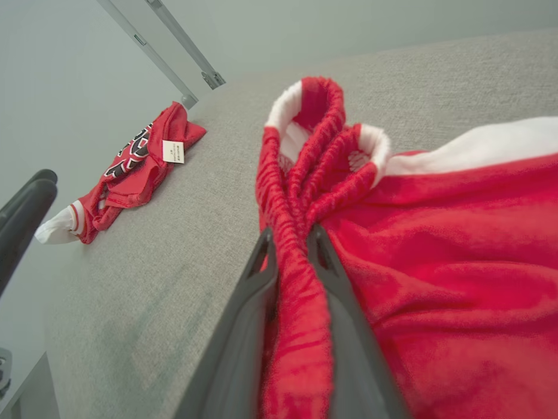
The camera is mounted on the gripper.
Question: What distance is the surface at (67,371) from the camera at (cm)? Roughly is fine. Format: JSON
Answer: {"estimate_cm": 29}

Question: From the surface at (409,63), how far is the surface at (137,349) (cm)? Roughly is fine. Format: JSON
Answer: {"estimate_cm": 35}

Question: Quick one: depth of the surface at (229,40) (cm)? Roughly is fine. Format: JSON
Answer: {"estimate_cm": 87}

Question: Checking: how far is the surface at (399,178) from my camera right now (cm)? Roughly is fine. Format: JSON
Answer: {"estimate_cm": 14}

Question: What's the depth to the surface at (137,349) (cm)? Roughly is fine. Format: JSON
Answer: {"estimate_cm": 24}

